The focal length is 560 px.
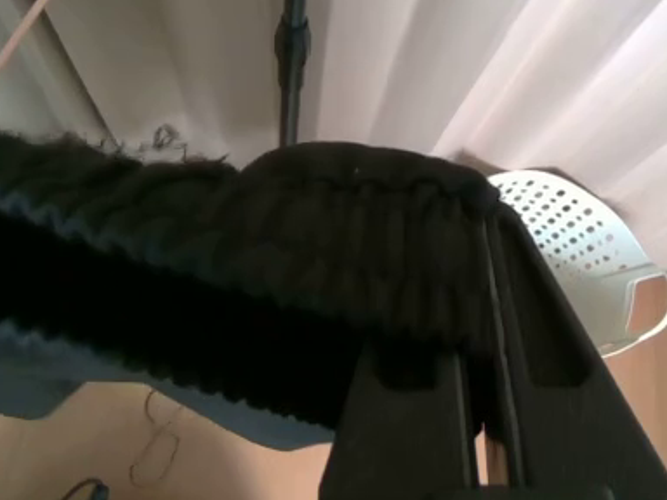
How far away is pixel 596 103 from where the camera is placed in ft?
2.733

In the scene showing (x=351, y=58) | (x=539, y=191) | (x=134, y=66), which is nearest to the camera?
(x=351, y=58)

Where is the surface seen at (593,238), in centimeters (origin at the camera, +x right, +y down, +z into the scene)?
(56.6, -2.4, 116.1)

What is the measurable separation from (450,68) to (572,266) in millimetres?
649

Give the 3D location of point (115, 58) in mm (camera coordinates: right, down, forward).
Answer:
(-345, -309, 954)

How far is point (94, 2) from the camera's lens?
0.836m

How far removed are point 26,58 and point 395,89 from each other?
0.664m

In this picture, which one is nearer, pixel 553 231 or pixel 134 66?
pixel 134 66

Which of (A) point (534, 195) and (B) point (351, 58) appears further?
(A) point (534, 195)

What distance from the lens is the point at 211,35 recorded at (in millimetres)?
847

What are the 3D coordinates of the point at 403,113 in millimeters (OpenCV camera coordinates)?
(129, -247, 1008)

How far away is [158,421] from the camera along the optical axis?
3.985 ft

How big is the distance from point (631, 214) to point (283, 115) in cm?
86.4

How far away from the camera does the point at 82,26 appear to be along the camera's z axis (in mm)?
866

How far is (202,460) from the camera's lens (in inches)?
46.96

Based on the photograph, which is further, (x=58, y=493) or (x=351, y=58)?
(x=58, y=493)

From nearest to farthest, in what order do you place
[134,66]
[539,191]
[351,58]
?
[351,58]
[134,66]
[539,191]

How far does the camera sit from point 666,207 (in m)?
1.084

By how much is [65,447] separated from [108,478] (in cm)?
10.4

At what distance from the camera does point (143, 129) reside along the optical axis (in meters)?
1.160

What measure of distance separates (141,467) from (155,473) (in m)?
0.029

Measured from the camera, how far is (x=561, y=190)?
113.0 centimetres

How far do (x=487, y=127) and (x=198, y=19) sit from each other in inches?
20.49
